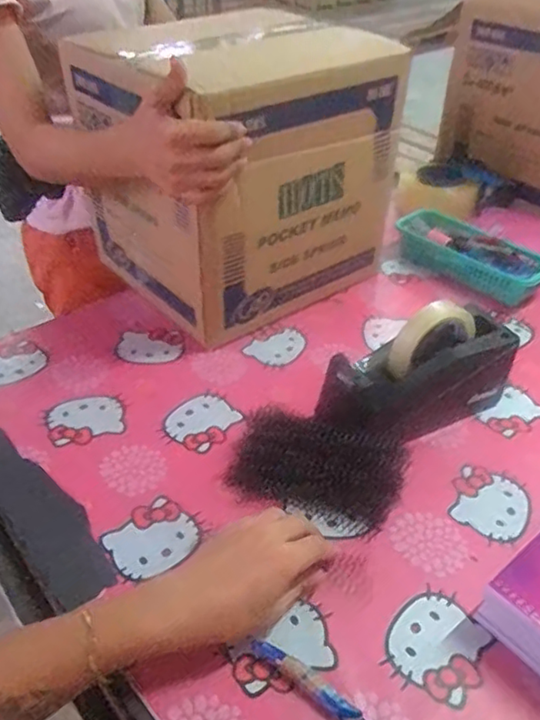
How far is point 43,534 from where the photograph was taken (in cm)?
64.0

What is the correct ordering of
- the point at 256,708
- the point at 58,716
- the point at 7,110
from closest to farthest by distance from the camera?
1. the point at 256,708
2. the point at 7,110
3. the point at 58,716

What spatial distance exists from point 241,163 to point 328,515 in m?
0.362

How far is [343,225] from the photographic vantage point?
80.3 centimetres

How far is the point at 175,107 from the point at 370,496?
1.363 ft

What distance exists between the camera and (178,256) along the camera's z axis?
743 millimetres

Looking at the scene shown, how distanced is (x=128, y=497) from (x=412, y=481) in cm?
27.6

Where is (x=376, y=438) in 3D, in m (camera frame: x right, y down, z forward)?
(0.102, 0.076, 0.586)

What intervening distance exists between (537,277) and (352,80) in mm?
361

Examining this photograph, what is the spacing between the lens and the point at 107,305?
832mm

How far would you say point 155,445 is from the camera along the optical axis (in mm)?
638

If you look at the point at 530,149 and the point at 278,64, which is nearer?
the point at 278,64

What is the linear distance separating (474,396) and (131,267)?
48.7 cm

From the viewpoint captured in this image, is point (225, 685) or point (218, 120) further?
point (218, 120)

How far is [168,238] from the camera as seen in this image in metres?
0.739

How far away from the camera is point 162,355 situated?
30.04 inches

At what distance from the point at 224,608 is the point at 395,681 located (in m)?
0.143

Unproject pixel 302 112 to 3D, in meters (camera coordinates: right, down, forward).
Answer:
(0.035, -0.265, 0.675)

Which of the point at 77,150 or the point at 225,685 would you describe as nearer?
the point at 225,685

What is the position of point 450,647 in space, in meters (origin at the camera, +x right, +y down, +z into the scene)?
(0.141, 0.224, 0.469)

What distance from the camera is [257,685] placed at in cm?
44.4

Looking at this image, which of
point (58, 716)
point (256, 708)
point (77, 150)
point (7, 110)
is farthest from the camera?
point (58, 716)

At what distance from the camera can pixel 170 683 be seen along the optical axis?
44.0 cm
